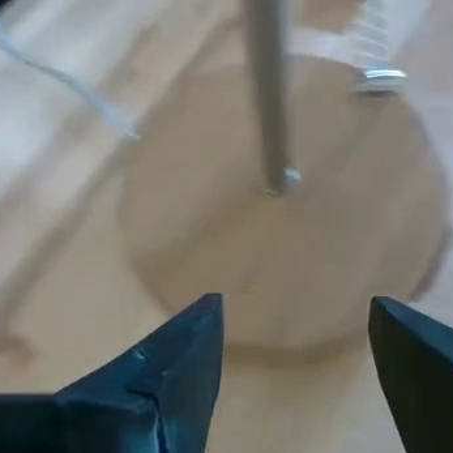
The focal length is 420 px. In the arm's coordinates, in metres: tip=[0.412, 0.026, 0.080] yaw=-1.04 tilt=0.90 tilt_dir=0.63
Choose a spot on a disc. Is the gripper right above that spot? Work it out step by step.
Disc: pixel (303, 252)
Spot straight below the gripper: (293, 380)
Error right in the picture ~ 0.008 m
Error up in the picture ~ 0.058 m
Picture right, in the arm's axes = (cos(yaw), sin(yaw)) = (cos(-1.04), sin(-1.04)) = (0.506, -0.862)
Picture up, in the arm's axes = (-sin(yaw), cos(yaw)) = (0.862, 0.506)
Move = error right * picture right + error up * picture up = 0.008 * (0.506, -0.862) + 0.058 * (0.862, 0.506) = (0.054, 0.022) m
New position = tip + move = (0.412, 0.026) + (0.054, 0.022) = (0.466, 0.048) m
Distance to move = sqrt(0.054**2 + 0.022**2) = 0.058 m
Lined up (within 0.02 m)? 0.058 >= 0.02, so no
